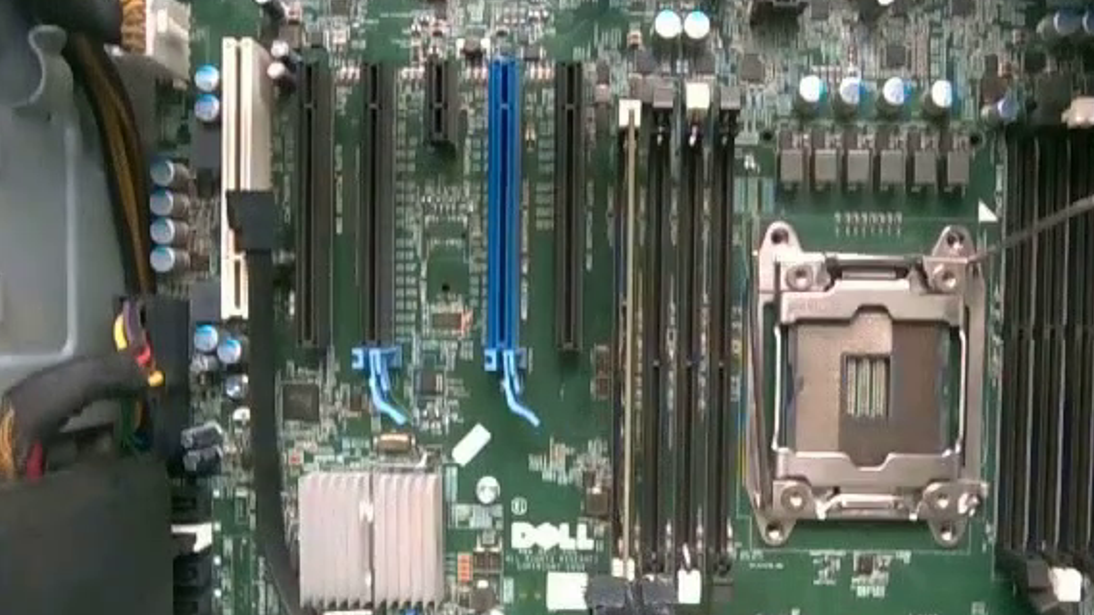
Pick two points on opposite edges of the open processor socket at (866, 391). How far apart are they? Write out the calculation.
Real size ≈ 8.4 cm
Opposite edges: (864, 520), (869, 254)
Size in the image = √((869 − 864)² + (520 − 254)²) = 266 px
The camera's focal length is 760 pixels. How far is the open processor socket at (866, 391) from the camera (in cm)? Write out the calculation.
Distance from the camera = focal length × real size / size in the image = 760 × 8.4 / 266 = 24.0 cm
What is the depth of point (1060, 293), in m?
0.240
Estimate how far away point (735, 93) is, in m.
0.223
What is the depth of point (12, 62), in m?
0.195
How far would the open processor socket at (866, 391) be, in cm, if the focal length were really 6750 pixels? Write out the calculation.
Distance from the camera = focal length × real size / size in the image = 6750 × 8.4 / 266 = 213.2 cm
